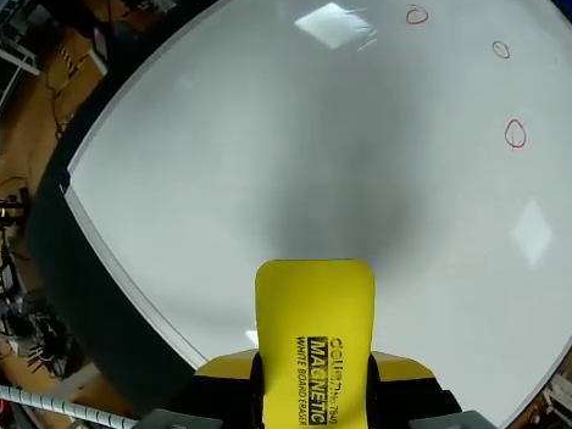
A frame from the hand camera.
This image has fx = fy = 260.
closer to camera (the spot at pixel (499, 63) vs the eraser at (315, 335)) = eraser at (315, 335)
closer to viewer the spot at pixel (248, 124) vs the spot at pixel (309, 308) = spot at pixel (309, 308)
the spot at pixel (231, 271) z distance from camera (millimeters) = 182
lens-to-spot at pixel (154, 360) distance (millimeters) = 187
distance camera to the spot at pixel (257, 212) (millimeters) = 182
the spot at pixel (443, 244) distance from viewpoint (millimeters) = 167
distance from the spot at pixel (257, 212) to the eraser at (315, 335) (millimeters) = 112
